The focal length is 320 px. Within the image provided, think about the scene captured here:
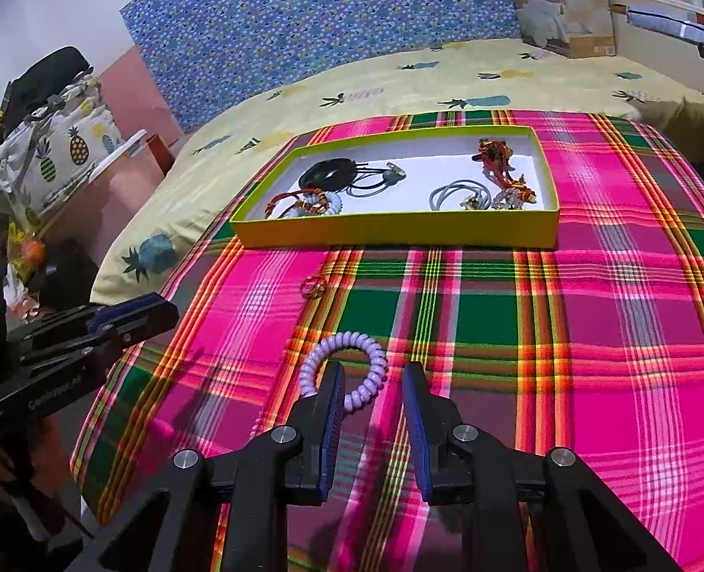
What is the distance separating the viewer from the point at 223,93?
48.40 inches

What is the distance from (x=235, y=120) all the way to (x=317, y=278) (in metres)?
1.171

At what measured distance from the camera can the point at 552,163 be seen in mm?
260

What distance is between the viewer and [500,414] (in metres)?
0.141

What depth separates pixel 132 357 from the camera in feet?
0.837

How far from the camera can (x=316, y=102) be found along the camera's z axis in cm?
92.9

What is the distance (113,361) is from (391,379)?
6.08 inches

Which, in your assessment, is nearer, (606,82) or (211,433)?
(211,433)

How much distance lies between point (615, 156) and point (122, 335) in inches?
17.75

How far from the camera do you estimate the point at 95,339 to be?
0.415 ft

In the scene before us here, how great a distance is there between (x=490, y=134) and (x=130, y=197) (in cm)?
109.2

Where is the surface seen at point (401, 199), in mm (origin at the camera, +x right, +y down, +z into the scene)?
(44, -78, 282)

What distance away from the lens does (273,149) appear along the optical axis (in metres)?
0.709

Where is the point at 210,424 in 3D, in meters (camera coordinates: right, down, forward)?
(-0.095, 0.091, 0.186)

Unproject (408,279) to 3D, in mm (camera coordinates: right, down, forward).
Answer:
(38, -4, 219)

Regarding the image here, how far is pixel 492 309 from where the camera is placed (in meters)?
0.183

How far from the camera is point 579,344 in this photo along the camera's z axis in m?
0.147

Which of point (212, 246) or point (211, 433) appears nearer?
point (211, 433)

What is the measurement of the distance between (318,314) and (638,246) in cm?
24.5

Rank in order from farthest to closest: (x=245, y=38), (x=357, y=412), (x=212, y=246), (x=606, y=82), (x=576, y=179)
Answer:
1. (x=245, y=38)
2. (x=606, y=82)
3. (x=212, y=246)
4. (x=576, y=179)
5. (x=357, y=412)

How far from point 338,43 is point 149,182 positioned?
97.4 cm

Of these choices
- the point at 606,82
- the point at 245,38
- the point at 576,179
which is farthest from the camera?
the point at 245,38

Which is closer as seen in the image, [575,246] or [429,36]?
[575,246]
